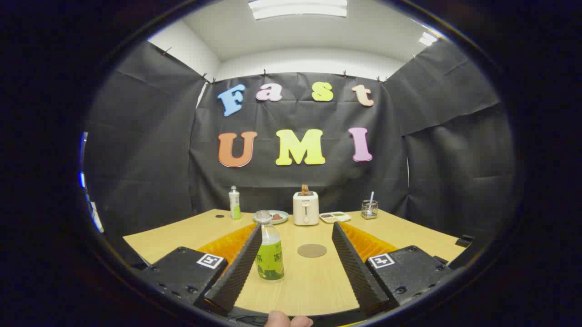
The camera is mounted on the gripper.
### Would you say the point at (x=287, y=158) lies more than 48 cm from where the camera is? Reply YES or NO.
YES

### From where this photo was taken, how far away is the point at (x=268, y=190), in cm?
around 95.4 cm

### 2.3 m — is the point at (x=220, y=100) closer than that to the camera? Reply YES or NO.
YES

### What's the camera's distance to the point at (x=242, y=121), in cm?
around 105.3 cm

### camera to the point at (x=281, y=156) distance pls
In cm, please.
around 100.5 cm

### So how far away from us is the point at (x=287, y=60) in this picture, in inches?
around 47.9 in

